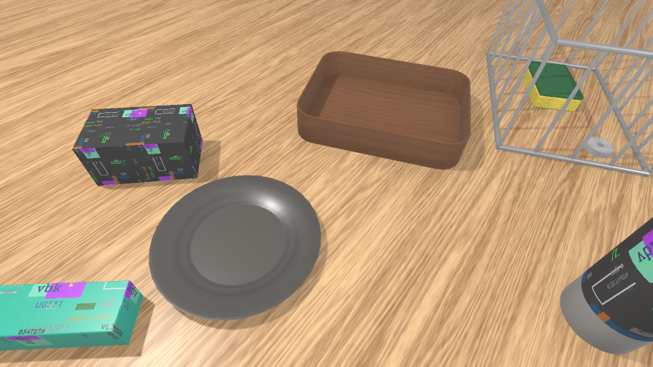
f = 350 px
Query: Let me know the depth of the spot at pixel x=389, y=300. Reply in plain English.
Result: I'd say 14.6 in.
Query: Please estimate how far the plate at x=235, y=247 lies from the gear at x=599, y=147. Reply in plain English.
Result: The distance is about 21.8 in.
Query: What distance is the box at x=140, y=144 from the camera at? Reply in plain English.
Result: It's roughly 16.6 in from the lens.
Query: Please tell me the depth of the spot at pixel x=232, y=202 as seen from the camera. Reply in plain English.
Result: Roughly 17.5 in.
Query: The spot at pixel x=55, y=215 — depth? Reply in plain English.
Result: The depth is 17.0 in.
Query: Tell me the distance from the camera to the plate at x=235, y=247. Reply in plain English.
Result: About 15.9 in.
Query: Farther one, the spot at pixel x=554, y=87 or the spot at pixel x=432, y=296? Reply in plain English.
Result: The spot at pixel x=554, y=87, it's more distant.
